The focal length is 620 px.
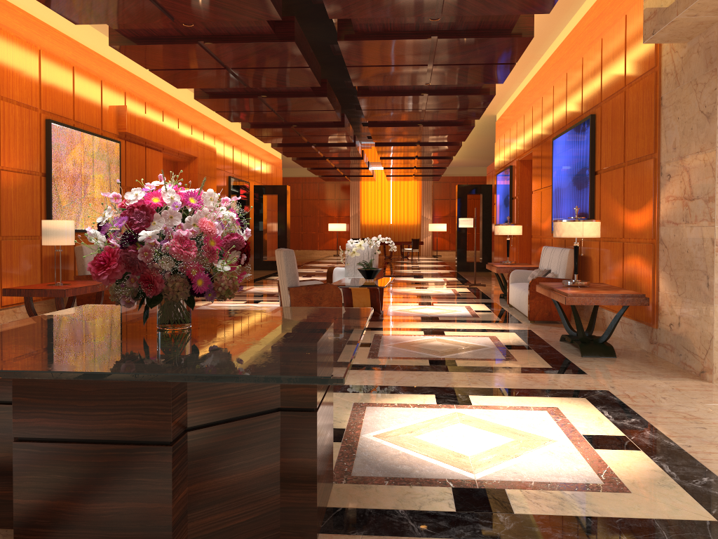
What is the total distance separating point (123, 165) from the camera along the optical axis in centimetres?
1015

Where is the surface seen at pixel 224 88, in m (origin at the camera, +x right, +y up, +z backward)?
(-2.10, 2.43, -9.72)

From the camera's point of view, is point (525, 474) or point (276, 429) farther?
point (525, 474)

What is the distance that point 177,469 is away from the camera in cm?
198

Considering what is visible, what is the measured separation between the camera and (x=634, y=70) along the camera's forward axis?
626 centimetres

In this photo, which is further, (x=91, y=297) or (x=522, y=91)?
(x=522, y=91)

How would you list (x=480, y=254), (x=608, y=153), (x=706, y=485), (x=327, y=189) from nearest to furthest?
(x=706, y=485)
(x=608, y=153)
(x=480, y=254)
(x=327, y=189)

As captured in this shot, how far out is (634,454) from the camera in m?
3.23

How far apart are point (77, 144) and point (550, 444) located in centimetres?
764

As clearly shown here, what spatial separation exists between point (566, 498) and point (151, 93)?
1055cm

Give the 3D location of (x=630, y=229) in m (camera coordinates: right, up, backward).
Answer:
(2.78, 0.16, -6.36)

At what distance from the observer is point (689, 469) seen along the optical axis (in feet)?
9.93

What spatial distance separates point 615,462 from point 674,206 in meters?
3.09

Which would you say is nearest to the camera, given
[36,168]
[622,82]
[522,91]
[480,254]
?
[622,82]

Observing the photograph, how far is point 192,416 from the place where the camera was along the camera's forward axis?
208 centimetres

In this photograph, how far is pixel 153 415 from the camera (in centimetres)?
194

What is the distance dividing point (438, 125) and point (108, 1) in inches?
311

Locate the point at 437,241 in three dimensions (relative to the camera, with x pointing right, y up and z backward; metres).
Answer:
(3.62, 0.13, -28.79)

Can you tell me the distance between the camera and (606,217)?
23.3 ft

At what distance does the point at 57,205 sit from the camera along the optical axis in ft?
26.8

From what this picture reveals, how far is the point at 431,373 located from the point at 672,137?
2984 millimetres

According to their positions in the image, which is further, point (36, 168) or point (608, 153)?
point (36, 168)

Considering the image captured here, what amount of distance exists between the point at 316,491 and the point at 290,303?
13.7 feet
